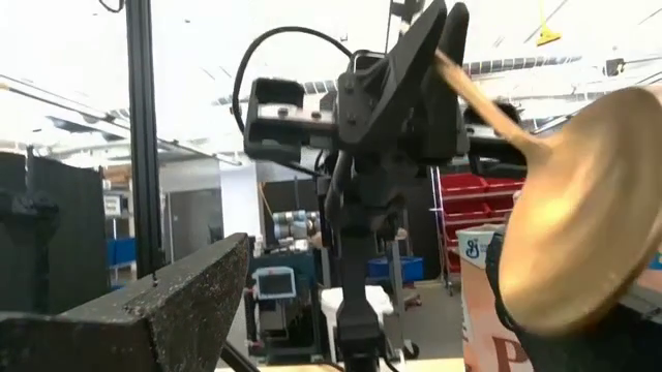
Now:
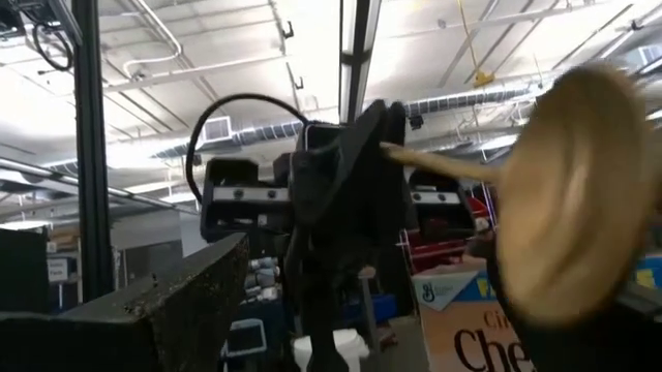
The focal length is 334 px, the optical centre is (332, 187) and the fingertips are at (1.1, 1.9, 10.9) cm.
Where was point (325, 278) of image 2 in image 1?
[365, 215]
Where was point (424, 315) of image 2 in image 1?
[466, 272]
